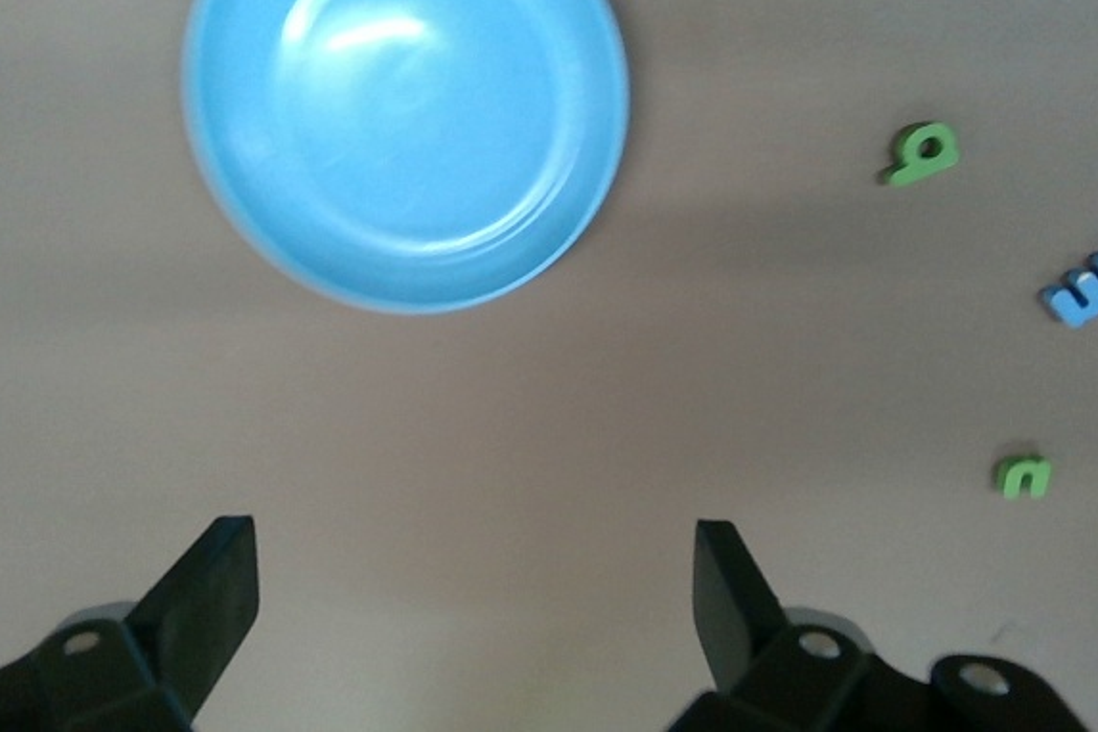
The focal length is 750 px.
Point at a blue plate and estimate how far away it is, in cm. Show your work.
Pixel: (407, 62)
Endpoints: (184, 88), (627, 88)
Apparent size = 627 - 184 = 443 px
True size: about 19.9 cm
Distance = focal length * true size / apparent size = 750 * 19.9 / 443 = 33.7 cm
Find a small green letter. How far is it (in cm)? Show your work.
Pixel: (1016, 472)
Endpoints: (997, 478), (1049, 478)
Apparent size = 1049 - 997 = 52 px
True size: about 2.8 cm
Distance = focal length * true size / apparent size = 750 * 2.8 / 52 = 40.4 cm
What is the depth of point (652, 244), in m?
0.38
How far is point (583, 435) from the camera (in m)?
0.42
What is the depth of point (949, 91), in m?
0.35
